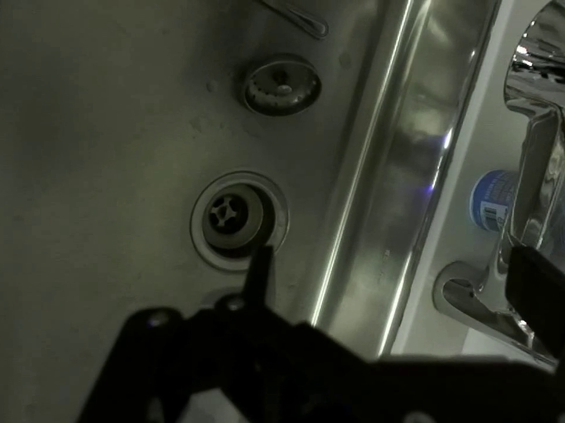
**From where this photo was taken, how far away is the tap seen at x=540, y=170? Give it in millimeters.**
271 mm

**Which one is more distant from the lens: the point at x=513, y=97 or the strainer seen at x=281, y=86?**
the strainer seen at x=281, y=86

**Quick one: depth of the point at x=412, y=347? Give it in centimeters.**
45.0 cm

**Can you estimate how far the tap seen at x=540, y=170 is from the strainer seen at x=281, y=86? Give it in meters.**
0.309 m

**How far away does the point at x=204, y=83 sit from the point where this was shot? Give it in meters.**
0.464 m

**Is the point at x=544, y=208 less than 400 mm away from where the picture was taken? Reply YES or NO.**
YES

